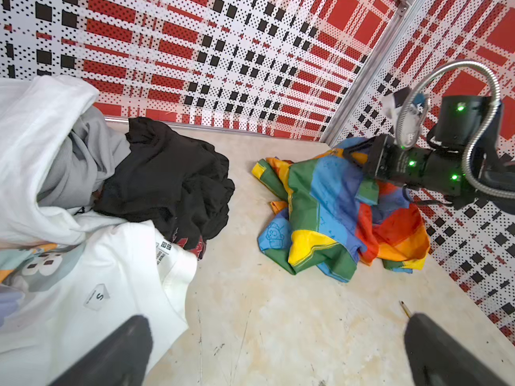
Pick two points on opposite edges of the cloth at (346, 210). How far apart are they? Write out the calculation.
Actual size ≈ 25.8 cm
Opposite edges: (272, 221), (407, 201)
Size in the image = sqrt((407 - 272)^2 + (221 - 201)^2) = 136 px
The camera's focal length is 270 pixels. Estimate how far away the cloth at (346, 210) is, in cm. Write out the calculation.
Distance from the camera = focal length * actual size / size in the image = 270 * 25.8 / 136 = 51.2 cm
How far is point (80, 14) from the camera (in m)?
0.425
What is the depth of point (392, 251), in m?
0.536
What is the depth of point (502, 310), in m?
0.622
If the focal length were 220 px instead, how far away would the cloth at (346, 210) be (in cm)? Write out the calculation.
Distance from the camera = focal length * actual size / size in the image = 220 * 25.8 / 136 = 41.7 cm
